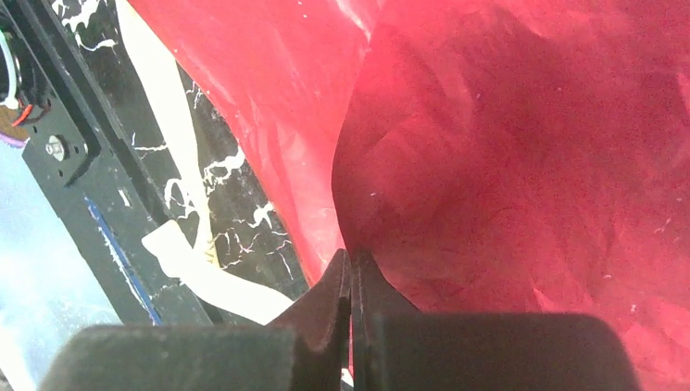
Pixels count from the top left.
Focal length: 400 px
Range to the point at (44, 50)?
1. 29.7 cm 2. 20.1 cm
1. 29.7 cm
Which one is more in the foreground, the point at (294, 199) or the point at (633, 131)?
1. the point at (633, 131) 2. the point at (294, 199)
1. the point at (633, 131)
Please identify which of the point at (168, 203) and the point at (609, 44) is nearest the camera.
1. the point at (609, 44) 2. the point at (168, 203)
1. the point at (609, 44)
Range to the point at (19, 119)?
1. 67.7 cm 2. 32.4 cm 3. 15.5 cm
2. 32.4 cm
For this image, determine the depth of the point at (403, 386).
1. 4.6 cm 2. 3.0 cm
2. 3.0 cm
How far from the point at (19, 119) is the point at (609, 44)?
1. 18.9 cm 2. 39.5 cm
2. 39.5 cm
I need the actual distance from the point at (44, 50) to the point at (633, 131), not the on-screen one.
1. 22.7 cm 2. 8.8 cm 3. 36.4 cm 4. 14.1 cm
3. 36.4 cm
